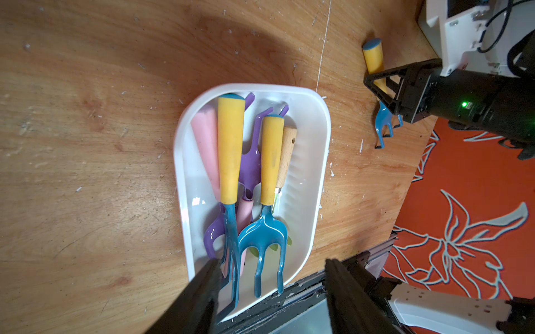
Is the wooden handle @ (290,131) left or right of the gripper, and by how much?
A: 2.6cm to the left
B: 2.6cm to the right
=> B
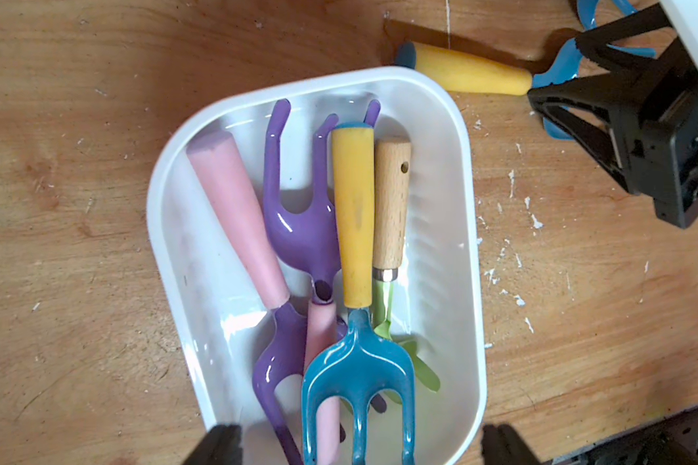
Is the white storage box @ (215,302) left or right of the gripper, and by how much?
A: 8.5cm to the right
B: 8.5cm to the left
=> B
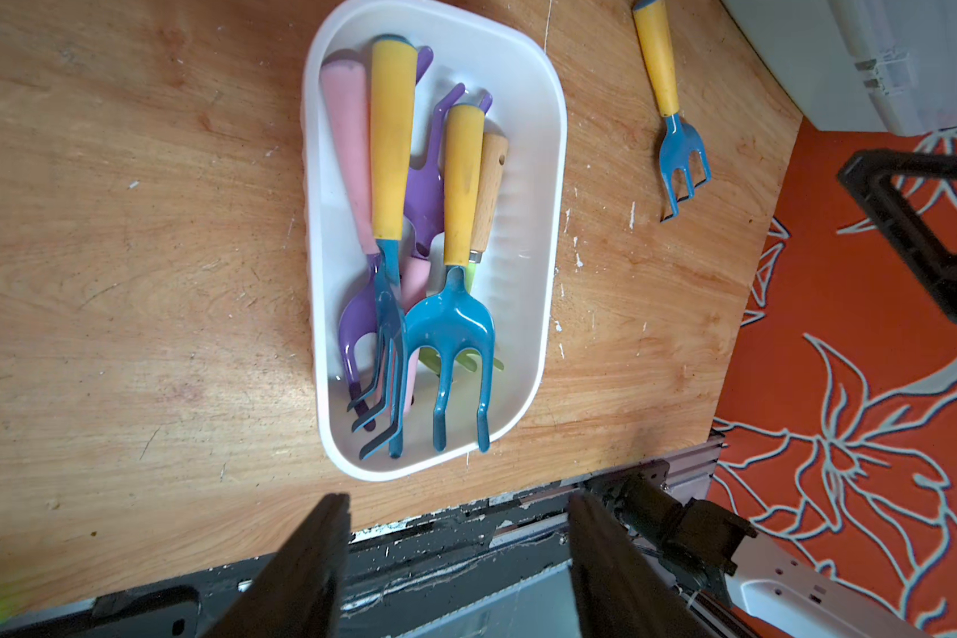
Is the white storage box @ (487,56) left or right of the gripper, and by how much?
A: 2.1cm to the right
B: 2.1cm to the left
=> A
